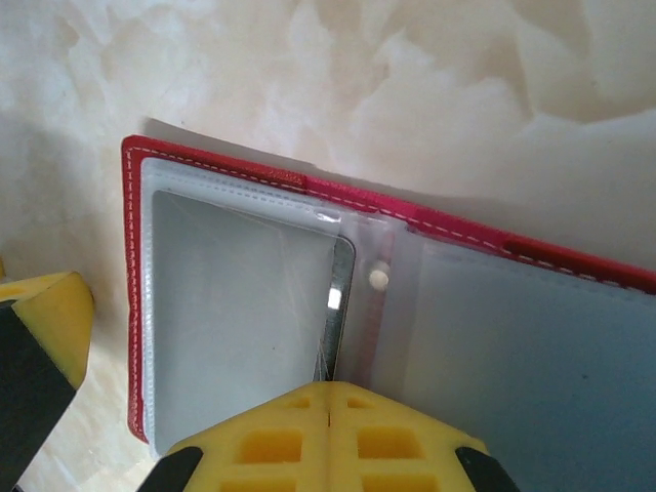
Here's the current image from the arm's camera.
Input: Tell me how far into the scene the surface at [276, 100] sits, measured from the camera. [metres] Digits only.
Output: 0.090
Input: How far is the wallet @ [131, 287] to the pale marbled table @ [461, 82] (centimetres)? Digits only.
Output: 11.5
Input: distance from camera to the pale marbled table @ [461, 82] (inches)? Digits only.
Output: 2.8
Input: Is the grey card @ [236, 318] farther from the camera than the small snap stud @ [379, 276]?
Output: yes
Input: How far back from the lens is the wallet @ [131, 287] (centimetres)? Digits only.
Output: 13.1
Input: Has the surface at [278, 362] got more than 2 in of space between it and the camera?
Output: yes
